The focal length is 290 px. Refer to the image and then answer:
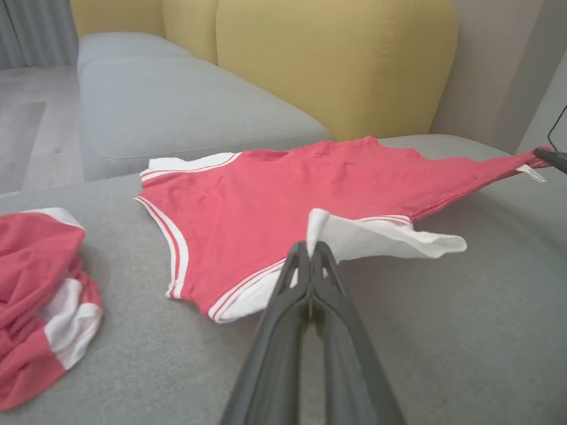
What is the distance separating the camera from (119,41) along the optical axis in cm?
181.4

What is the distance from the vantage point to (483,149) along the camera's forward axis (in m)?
0.629

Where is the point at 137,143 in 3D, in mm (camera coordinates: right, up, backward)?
(-278, 133, -582)

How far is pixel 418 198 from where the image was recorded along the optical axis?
31.6 centimetres

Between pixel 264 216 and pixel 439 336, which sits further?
pixel 264 216

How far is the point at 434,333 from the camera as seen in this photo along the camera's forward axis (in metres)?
0.228

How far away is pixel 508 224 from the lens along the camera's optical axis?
14.17 inches

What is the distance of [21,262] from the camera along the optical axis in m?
0.218

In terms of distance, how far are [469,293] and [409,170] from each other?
0.603 ft

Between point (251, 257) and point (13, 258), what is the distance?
0.174 meters

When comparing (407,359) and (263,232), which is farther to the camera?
(263,232)

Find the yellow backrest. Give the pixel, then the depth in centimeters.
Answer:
[332, 59], 77.1 centimeters

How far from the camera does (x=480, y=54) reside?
0.722 m

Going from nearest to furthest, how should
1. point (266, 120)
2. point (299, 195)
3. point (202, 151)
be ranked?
point (299, 195) < point (202, 151) < point (266, 120)

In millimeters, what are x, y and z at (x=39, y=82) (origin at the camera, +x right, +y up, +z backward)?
(-1841, 982, -2298)

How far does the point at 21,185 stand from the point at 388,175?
1284 mm

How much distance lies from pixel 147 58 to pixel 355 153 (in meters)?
1.173

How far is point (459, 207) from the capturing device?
379 millimetres
